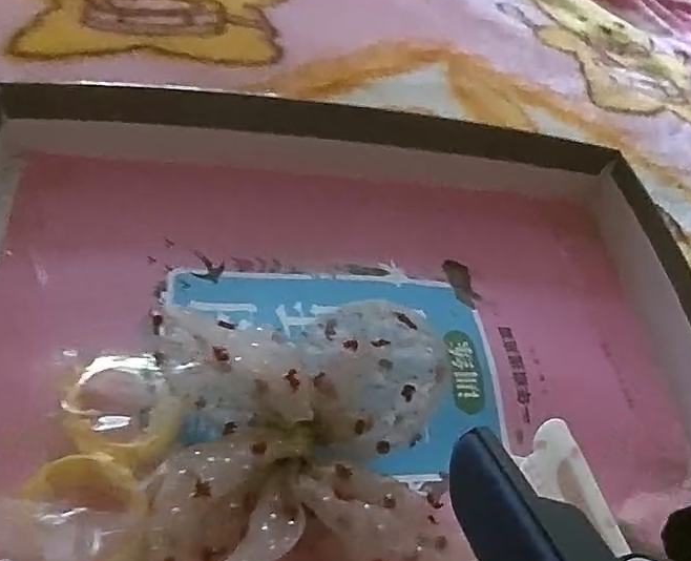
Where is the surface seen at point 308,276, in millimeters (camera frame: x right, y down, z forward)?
(-14, -1, 251)

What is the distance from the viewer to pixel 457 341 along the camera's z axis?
0.247 metres

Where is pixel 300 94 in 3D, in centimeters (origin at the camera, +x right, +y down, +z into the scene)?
(-2.2, -10.0, 33.7)

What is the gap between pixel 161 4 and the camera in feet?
1.216

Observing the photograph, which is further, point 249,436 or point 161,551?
point 249,436

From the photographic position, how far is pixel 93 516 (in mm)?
158

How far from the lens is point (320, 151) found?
28.6 cm

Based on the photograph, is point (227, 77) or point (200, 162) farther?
point (227, 77)

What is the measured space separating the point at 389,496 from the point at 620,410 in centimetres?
12.6

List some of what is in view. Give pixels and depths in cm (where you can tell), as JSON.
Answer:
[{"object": "dotted sheer bow", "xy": [289, 432], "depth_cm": 18.1}, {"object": "shallow dark-rimmed box", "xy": [299, 111], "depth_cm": 27.3}, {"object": "clear bag", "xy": [100, 453]}]

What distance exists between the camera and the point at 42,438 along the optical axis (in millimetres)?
183

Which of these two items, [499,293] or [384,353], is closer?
[384,353]

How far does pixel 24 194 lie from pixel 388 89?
0.211 meters

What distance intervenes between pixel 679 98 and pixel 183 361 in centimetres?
48.2

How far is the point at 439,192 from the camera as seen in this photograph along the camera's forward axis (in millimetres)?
306

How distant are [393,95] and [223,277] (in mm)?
174

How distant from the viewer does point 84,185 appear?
254 mm

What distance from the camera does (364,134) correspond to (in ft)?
0.938
